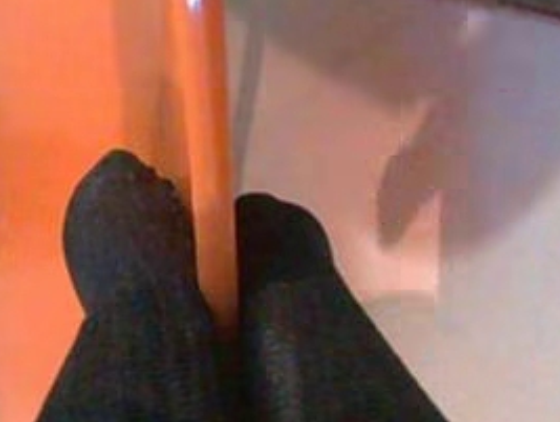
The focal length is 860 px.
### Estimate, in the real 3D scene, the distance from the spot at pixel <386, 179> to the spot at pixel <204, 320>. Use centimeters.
16.0

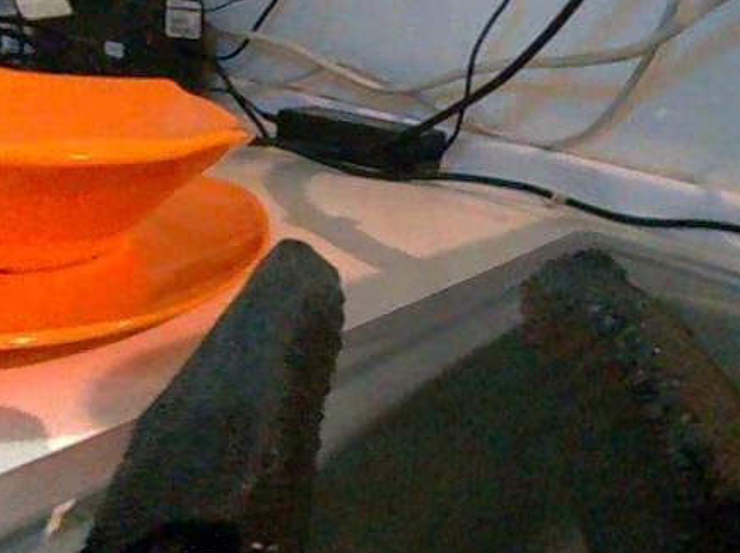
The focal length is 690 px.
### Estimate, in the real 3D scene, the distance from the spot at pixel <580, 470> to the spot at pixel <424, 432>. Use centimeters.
16.8

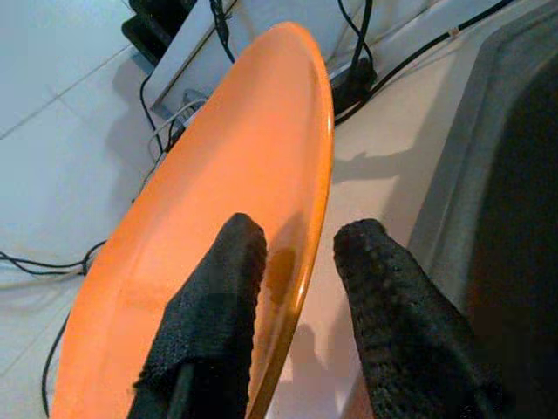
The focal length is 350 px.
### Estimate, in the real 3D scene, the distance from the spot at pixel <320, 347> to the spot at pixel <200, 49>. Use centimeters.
51.8

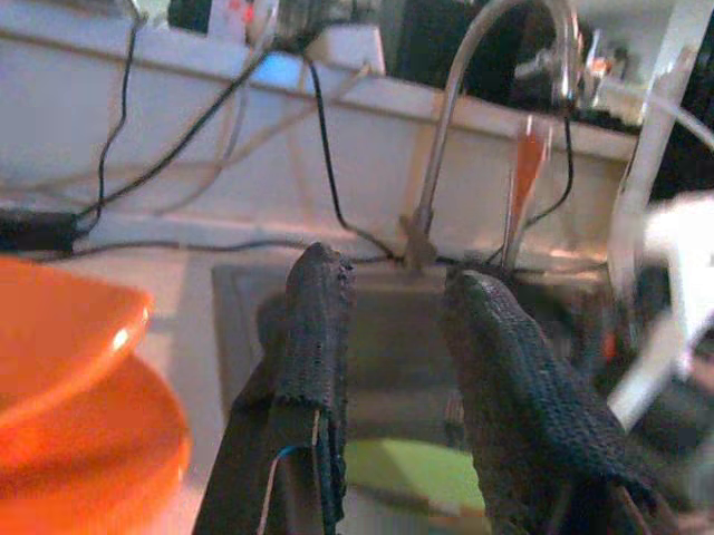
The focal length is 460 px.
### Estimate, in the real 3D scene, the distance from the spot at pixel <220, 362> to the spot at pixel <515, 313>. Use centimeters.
27.3

